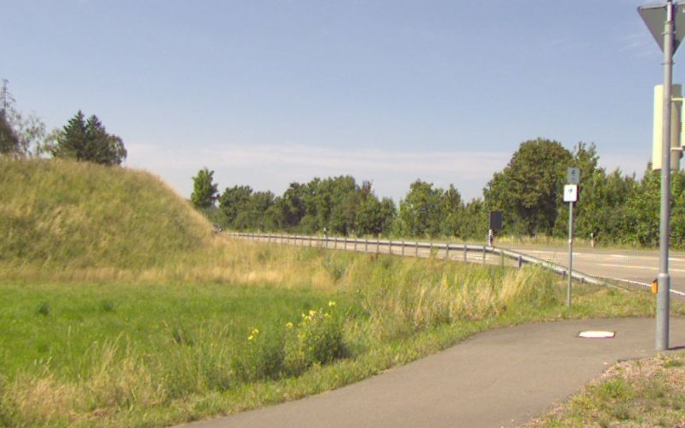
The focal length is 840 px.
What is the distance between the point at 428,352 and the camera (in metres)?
11.9

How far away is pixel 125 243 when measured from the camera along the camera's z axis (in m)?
50.9

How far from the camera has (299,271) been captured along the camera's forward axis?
45.5 m

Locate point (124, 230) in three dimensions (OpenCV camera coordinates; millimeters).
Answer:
(-13736, 1006, 52462)

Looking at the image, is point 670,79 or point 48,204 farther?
point 48,204

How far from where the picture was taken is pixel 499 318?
49.1 feet

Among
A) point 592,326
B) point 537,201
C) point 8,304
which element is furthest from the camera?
point 537,201

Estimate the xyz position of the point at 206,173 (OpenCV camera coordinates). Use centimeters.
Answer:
(-1122, -320, 6886)

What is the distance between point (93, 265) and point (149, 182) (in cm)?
1682

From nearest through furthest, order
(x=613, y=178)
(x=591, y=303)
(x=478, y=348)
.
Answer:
(x=478, y=348) → (x=591, y=303) → (x=613, y=178)

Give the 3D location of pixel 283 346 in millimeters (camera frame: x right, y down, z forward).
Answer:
(-740, 1583, 10406)

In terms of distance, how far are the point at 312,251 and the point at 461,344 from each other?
40686 mm

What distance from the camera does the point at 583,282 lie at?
871 inches

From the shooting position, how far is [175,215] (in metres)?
60.8

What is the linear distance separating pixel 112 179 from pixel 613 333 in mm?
50721

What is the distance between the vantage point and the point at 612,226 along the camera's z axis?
216 ft

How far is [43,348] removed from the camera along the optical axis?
18024mm

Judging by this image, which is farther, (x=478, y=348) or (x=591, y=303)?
(x=591, y=303)

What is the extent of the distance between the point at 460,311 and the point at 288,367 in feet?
20.7

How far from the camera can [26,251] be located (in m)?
45.4

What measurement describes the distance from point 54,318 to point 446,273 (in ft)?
44.4

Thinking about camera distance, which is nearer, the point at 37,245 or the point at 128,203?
the point at 37,245

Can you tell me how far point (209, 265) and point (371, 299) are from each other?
2168 centimetres
